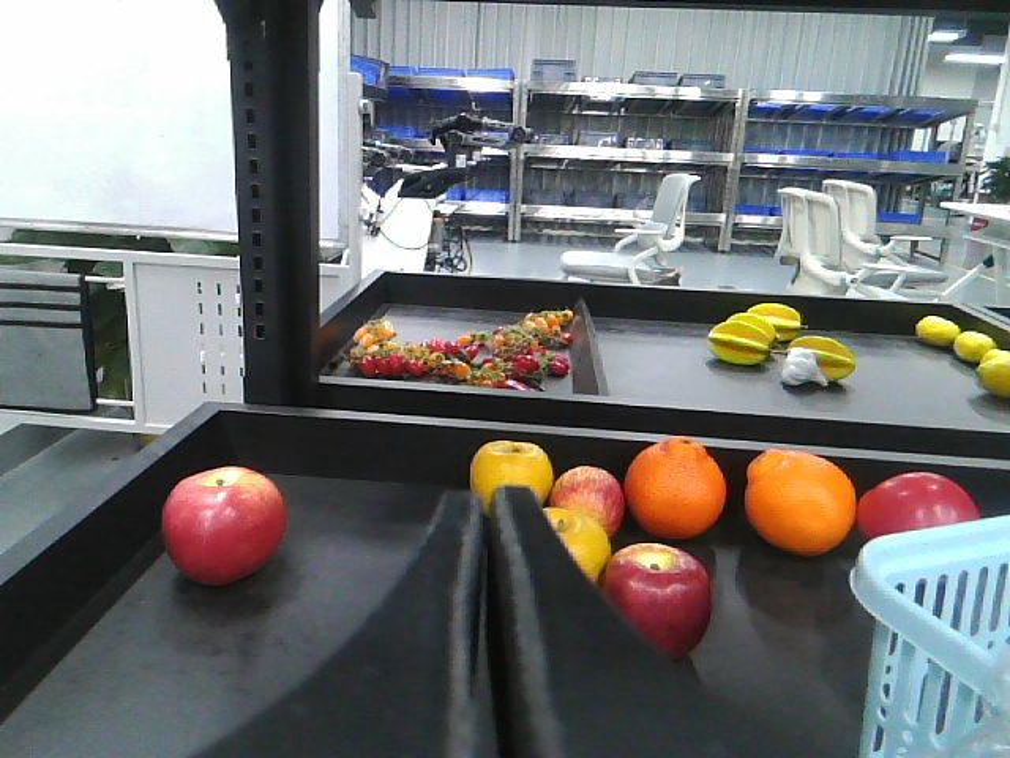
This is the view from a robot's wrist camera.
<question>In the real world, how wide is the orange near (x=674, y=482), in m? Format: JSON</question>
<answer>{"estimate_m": 0.092}</answer>
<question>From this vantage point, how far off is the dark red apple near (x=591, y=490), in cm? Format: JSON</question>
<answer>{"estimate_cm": 71.2}</answer>
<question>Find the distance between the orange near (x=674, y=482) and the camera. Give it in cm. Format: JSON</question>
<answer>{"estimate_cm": 71.9}</answer>
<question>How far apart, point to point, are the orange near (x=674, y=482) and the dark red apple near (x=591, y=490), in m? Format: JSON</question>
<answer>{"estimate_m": 0.078}</answer>
